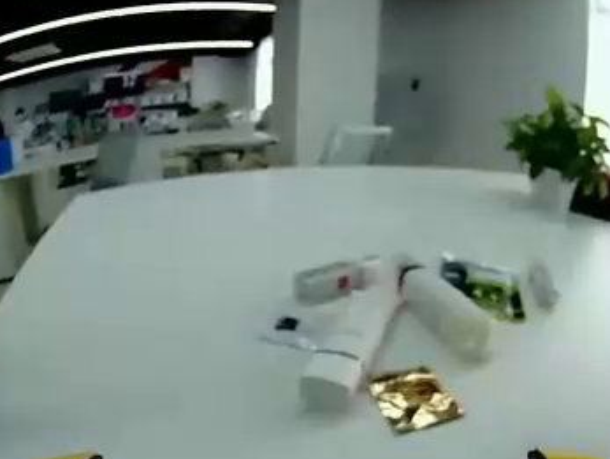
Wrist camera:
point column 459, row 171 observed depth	142 cm
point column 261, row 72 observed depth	543 cm
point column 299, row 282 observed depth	41 cm
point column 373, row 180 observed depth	110 cm
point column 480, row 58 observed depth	247 cm
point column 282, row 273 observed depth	48 cm
